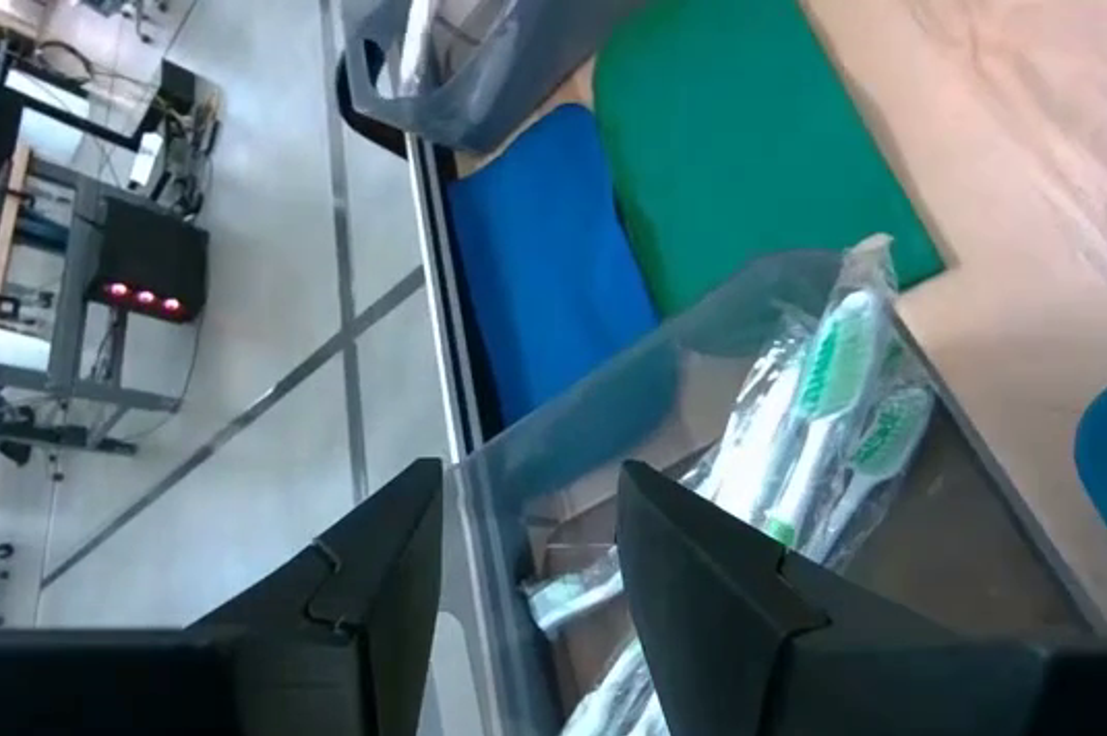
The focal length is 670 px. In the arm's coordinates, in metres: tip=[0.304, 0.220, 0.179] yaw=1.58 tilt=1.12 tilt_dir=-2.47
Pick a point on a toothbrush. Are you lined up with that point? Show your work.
Toothbrush: pixel (896, 431)
Where the gripper would land if lowered vertically: (952, 581)
Offset right in the picture ≈ 0.006 m, ignoring height (the point only appears left of the landing spot because of the viewpoint)
Offset up in the picture ≈ 0.041 m
Picture right, in the arm's axes = (cos(yaw), sin(yaw)) = (cos(1.58), sin(1.58)) = (-0.009, 1.000)
Picture up, in the arm's axes = (-sin(yaw), cos(yaw)) = (-1.000, -0.009)
Move = offset right · picture right + offset up · picture up = 0.006 · (-0.009, 1.000) + 0.041 · (-1.000, -0.009) = (-0.041, 0.006) m
Target = tip + move = (0.304, 0.220) + (-0.041, 0.006) = (0.263, 0.226) m
Distance to move = √((-0.041)² + 0.006²) = 0.041 m
Lined up (within 0.02 m)? 0.041 ≥ 0.02, so no
